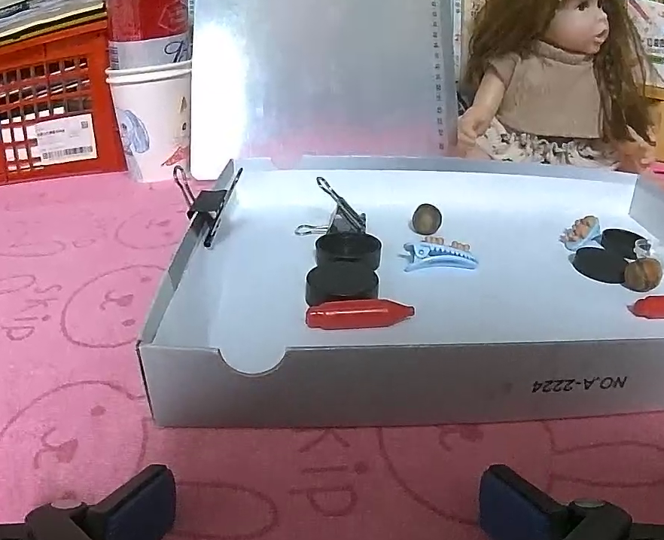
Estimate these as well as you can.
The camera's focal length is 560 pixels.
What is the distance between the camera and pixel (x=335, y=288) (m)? approximately 0.252 m
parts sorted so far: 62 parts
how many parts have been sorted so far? 62 parts have been sorted so far.
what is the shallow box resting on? a pink cloth with line drawings
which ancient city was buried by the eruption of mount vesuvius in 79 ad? pompeii was buried by that eruption.
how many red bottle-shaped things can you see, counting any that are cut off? there are two of them.
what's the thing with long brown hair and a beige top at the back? it's a doll.
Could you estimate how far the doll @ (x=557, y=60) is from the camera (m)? approximately 0.439 m
